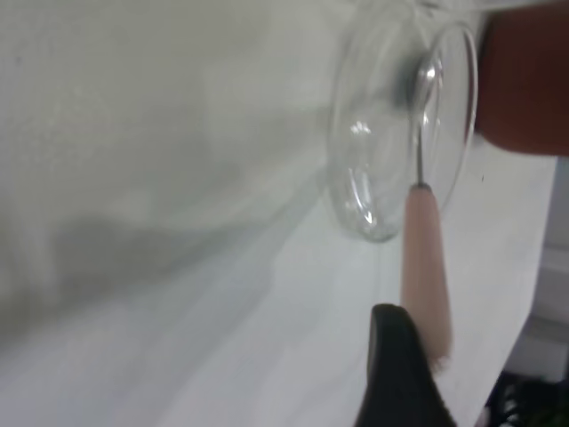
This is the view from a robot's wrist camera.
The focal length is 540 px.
Prompt: Length of the straight line joining point (439,60) and the cup lid at pixel (400,133), in centimeters? Format: JSON
Response: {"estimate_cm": 5.0}

Prompt: Does the cup lid at pixel (400,133) sit beyond the 31 cm mark from the camera? Format: JSON
Response: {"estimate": false}

Prompt: What's the distance from my viewpoint to point (362,261), in centimeters? Format: JSON
Response: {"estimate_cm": 22.7}

Prompt: Which of these two is further from the camera: point (439,60), point (164,60)? Format: JSON
Response: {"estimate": "point (439,60)"}

Prompt: How far is point (290,334) from where the picture was taken, in centimeters? Format: JSON
Response: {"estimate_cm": 18.7}

Prompt: which of point (498,109) and point (211,318) does the camera see from farther away
Format: JSON
Response: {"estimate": "point (498,109)"}

Prompt: Find the distance between point (362,261) and point (232,258). (Unit: centimeters) Format: JSON
Response: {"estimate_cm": 9.2}

Prompt: Depth to point (232,258), please. (Unit: centimeters) Format: JSON
Response: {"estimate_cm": 14.8}

